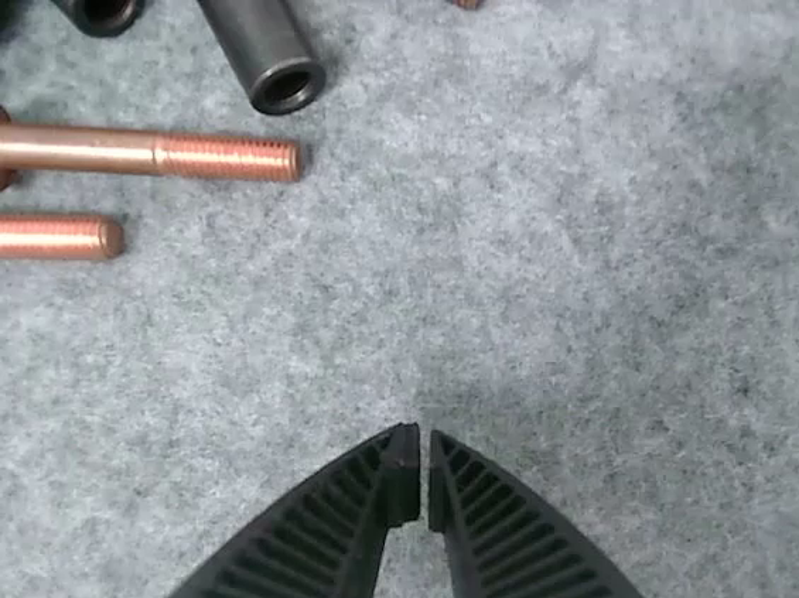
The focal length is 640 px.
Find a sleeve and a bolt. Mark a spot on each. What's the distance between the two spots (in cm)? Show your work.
Sleeve: pixel (262, 54), depth ≈ 13.3 cm
Bolt: pixel (149, 150), depth ≈ 13.6 cm
Offset in the image plane ≈ 3.1 cm
Depth offset = 13.6 - 13.3 = 0.3 cm
Distance = sqrt(offset in the image plane^2 + depth offset^2) = sqrt(3.1^2 + 0.3^2) = 3.1 cm
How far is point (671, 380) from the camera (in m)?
0.141
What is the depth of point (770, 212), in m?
0.145
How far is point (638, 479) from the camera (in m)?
0.138
